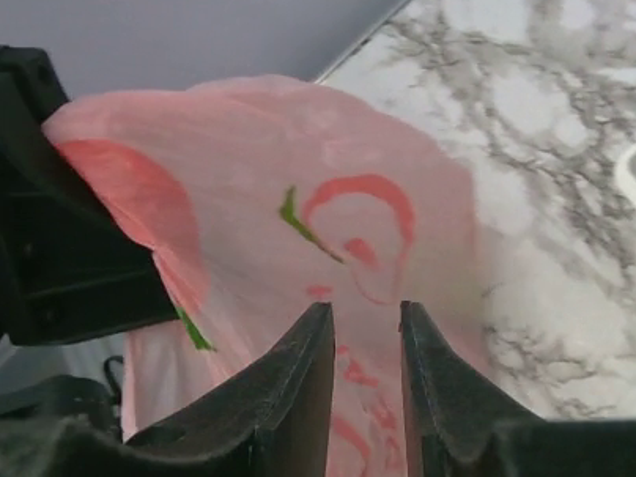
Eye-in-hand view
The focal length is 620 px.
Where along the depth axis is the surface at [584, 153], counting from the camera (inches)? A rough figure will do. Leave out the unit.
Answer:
18
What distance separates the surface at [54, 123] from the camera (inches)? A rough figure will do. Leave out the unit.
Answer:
9
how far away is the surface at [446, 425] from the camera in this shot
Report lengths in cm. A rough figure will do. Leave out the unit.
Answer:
7
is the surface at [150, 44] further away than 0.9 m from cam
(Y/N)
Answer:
N
